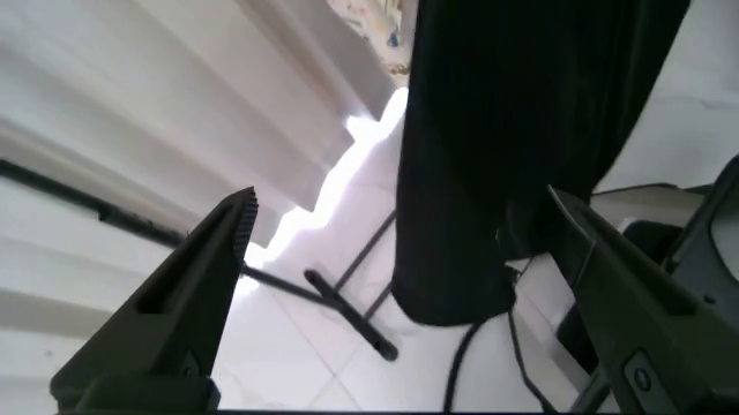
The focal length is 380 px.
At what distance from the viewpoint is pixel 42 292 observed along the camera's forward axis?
2.972 feet

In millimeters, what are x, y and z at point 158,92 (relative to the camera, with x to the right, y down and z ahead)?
(-492, -277, 872)

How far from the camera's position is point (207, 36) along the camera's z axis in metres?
0.88

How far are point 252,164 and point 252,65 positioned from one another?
287mm

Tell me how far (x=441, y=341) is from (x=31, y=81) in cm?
107.3

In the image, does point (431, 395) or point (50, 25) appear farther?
point (431, 395)

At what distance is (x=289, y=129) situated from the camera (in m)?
1.15

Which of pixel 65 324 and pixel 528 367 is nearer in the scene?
pixel 528 367

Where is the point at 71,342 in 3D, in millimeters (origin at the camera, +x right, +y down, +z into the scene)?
(-802, 358, 999)

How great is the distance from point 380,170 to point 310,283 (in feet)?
1.44

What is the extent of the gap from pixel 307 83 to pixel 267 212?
440 millimetres

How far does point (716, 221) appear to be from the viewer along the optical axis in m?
0.27

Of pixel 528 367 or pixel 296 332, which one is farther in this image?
pixel 296 332

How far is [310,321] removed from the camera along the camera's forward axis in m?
1.16

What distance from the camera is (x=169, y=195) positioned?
1019 mm

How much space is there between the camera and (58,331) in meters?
0.97

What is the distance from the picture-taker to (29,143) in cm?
77.3

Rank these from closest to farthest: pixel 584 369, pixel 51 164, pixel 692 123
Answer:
1. pixel 584 369
2. pixel 51 164
3. pixel 692 123

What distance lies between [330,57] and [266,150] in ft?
1.11

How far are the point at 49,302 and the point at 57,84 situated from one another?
0.55m

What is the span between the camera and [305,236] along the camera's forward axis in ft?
4.20

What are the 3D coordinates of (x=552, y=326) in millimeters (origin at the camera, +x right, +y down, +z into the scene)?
(333, 211, 677)

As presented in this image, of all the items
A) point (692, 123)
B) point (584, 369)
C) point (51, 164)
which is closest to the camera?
point (584, 369)
